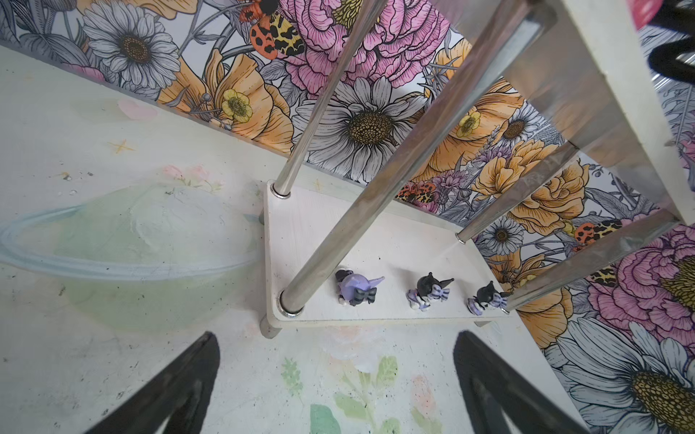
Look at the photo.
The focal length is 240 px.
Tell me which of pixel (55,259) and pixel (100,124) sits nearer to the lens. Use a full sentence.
In this photo, of pixel (55,259) and pixel (100,124), the one closer to the camera is pixel (55,259).

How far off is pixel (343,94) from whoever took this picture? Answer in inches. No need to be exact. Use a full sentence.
Pixel (343,94) lies at roughly 20 inches from the camera.

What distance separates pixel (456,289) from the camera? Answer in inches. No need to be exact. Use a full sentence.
Pixel (456,289) lies at roughly 17 inches from the camera.

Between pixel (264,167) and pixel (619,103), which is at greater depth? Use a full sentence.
Between pixel (264,167) and pixel (619,103), the more distant from the lens is pixel (264,167).

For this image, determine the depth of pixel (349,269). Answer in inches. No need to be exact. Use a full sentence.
From the lens, pixel (349,269) is about 13 inches away.

